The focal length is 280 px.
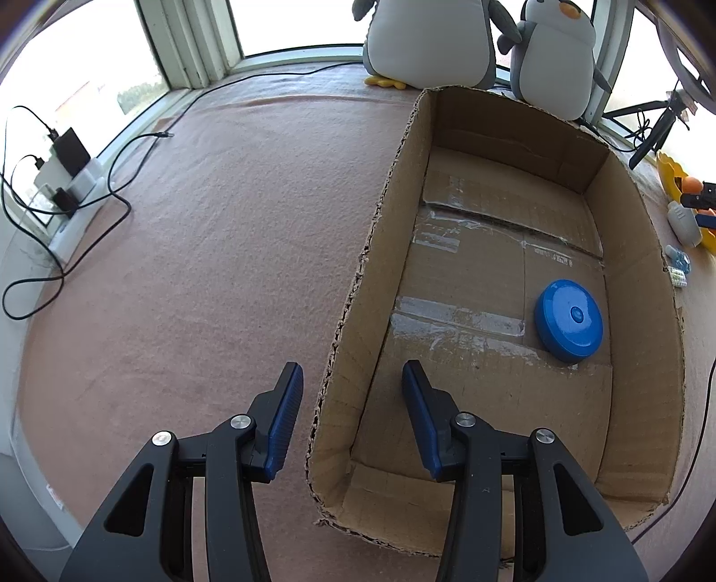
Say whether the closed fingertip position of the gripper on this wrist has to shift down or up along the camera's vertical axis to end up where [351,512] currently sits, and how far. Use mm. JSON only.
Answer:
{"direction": "down", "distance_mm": 29}

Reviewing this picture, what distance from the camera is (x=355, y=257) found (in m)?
0.166

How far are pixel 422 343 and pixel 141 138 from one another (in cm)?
50.0

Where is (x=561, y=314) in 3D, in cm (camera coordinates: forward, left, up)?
(12.1, -11.5, -0.9)

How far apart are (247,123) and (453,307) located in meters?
0.296

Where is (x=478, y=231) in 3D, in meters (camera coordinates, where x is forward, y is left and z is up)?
(0.164, -0.082, 0.044)

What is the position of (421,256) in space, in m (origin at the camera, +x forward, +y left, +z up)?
(0.159, -0.040, 0.025)

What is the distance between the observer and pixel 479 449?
2.48 inches

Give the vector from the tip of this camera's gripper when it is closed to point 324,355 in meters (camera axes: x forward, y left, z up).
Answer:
(0.011, 0.015, 0.006)

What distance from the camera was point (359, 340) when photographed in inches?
3.79

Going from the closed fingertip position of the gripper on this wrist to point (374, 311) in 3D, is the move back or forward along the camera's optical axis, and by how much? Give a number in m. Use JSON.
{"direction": "back", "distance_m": 0.021}

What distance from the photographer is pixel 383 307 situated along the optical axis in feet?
0.407

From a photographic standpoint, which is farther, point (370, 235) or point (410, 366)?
point (410, 366)

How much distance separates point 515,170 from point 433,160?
3.02 inches

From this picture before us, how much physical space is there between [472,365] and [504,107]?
0.635 feet

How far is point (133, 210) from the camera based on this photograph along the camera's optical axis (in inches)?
8.39

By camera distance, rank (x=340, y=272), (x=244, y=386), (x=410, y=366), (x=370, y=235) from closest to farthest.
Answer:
(x=370, y=235) < (x=410, y=366) < (x=244, y=386) < (x=340, y=272)

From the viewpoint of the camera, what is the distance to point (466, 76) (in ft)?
0.795

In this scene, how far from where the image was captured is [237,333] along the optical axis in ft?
0.489

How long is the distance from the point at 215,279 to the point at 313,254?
0.222ft

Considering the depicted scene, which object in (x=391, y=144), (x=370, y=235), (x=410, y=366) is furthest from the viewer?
(x=391, y=144)

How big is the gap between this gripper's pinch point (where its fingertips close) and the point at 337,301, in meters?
0.042

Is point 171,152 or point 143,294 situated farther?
point 171,152

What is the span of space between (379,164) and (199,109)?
13.41 inches

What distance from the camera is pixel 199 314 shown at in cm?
15.6

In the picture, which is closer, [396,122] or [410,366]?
[410,366]

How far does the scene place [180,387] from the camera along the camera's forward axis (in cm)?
13.6
